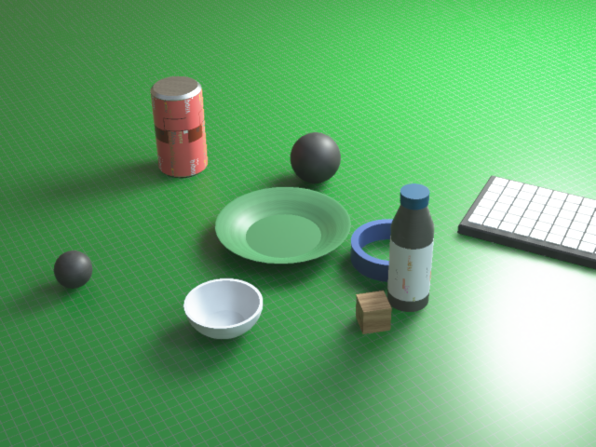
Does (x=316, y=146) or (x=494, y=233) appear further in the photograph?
(x=316, y=146)

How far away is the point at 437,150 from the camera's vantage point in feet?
4.35

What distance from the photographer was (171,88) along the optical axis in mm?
1223

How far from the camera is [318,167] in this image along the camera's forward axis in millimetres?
1218

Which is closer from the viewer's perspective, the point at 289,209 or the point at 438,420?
the point at 438,420

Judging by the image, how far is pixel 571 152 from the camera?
1317 mm

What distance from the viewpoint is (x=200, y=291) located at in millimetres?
1029

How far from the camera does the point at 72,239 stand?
1160 millimetres

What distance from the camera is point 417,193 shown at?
97.3 centimetres

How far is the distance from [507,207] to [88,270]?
0.51m

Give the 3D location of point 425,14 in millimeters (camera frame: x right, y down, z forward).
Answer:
(232, -381, 1736)

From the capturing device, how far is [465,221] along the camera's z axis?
115.6 centimetres

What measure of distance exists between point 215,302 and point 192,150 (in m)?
0.28

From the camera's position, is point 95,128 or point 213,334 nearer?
point 213,334

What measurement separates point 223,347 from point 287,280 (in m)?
0.13

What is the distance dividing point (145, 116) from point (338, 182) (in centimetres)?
34.0

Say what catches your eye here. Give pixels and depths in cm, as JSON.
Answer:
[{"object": "cube", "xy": [372, 312], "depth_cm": 99.4}, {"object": "plate", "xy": [282, 224], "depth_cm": 117.3}]

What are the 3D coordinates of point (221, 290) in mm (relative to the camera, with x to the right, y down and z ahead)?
(-84, 73, 1040)
